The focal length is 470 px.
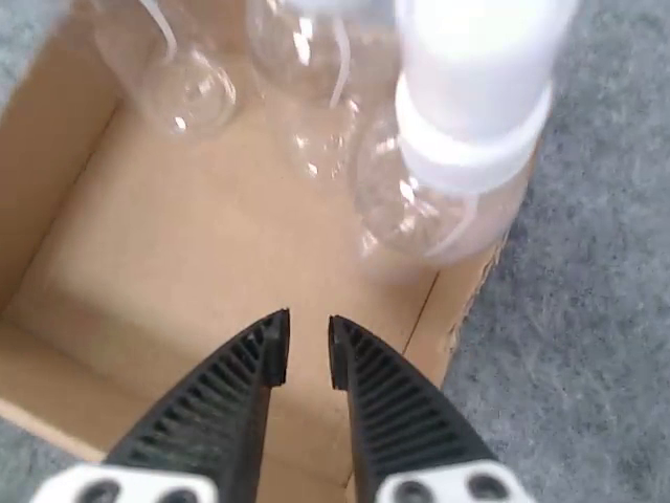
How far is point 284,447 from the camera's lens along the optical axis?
17.9 centimetres

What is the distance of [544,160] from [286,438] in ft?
0.52

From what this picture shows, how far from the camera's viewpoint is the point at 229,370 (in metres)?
0.10

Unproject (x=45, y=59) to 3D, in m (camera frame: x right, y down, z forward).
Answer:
(-0.101, -0.065, 0.159)

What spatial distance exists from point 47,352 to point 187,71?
0.420 feet

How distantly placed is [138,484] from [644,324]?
0.19 meters

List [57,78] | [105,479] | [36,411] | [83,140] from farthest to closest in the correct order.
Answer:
[83,140], [57,78], [36,411], [105,479]

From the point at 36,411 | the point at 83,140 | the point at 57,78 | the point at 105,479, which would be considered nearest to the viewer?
the point at 105,479

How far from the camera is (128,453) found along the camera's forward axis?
0.08m

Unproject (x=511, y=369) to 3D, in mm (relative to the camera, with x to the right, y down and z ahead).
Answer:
(66, 46, 188)

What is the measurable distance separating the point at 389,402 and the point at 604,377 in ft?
0.43

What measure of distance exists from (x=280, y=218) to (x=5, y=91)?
0.451ft

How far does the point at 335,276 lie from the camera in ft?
0.63

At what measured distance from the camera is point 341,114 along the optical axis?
0.673 ft

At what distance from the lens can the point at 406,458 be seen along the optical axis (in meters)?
0.08

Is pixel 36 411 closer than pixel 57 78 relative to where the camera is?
Yes

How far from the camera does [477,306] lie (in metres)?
0.19

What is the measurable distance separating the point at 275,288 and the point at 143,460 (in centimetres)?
11.3

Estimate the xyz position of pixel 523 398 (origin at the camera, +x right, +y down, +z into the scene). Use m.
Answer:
(0.070, 0.057, 0.185)

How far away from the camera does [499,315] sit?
0.19 m

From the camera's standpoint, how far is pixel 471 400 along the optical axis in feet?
0.61

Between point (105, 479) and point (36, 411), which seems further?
point (36, 411)
